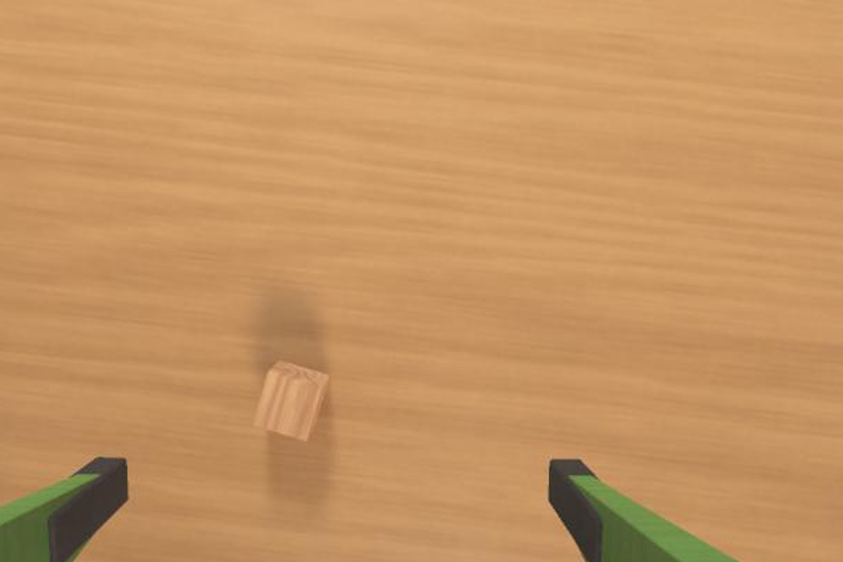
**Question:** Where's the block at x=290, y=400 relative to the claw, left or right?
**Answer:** Left, no doubt.

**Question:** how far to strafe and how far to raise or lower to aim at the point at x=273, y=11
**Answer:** I'd say 4 centimetres left and 16 centimetres up.

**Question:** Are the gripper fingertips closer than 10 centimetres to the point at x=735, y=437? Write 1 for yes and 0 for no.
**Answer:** 0

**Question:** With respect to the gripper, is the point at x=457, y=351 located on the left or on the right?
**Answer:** Hmm, right.

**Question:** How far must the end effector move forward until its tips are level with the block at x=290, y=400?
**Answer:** About 11 centimetres along the axis.

